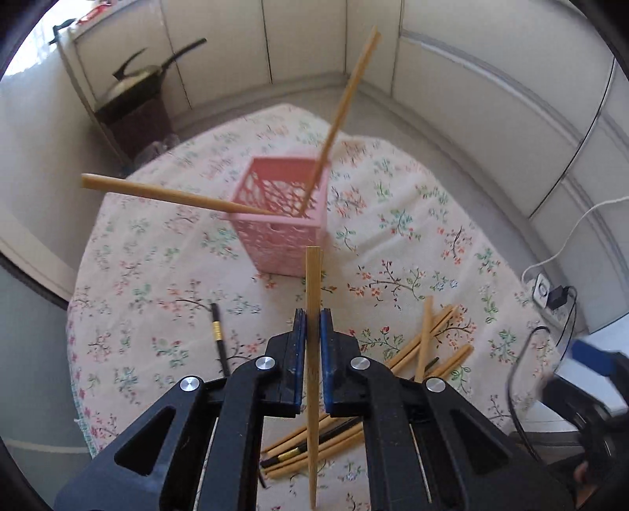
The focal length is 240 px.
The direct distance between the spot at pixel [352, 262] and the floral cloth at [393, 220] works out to 80 mm.
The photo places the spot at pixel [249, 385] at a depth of 66 mm.
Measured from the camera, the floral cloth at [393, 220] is 283 mm away.
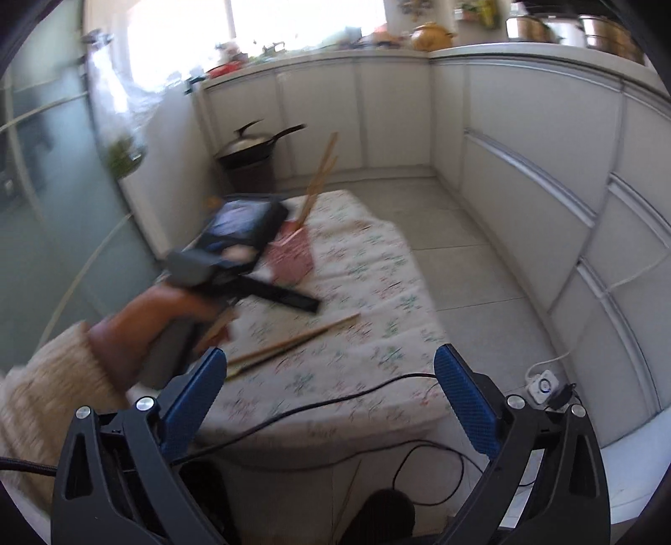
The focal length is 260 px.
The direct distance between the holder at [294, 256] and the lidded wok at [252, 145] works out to 822 mm.
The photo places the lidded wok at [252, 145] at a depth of 1006 mm.
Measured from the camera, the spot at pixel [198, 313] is 189 mm away.
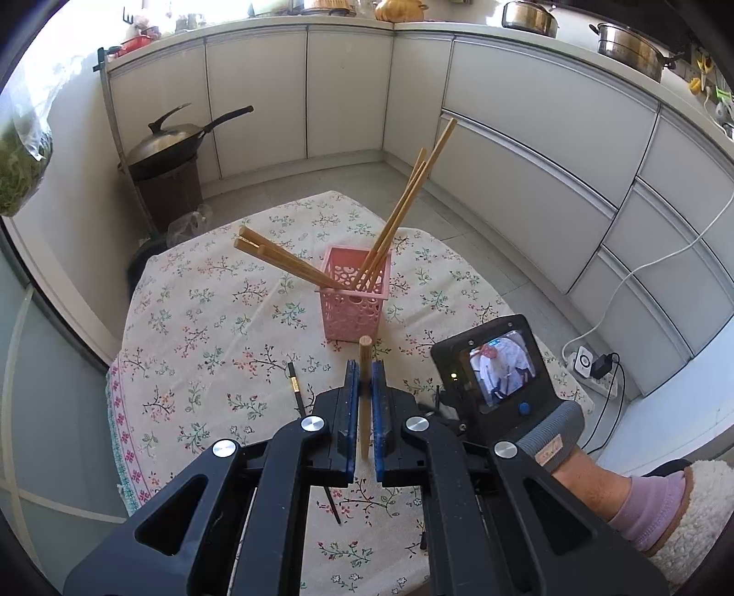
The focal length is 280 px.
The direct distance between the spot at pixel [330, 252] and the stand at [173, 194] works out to 786 mm.
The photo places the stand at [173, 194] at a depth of 736 mm.
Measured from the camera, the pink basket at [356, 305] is 304 mm away.
